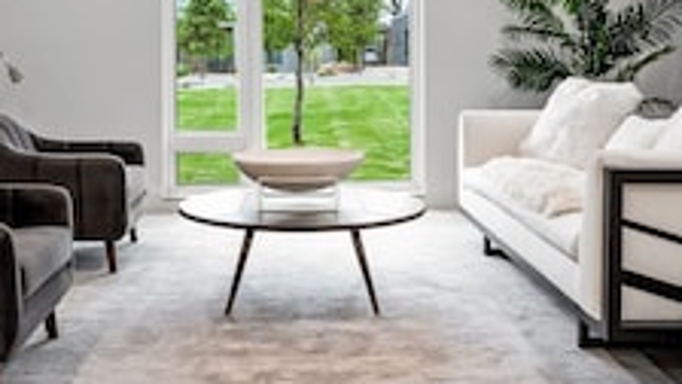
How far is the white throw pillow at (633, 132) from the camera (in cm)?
420.7
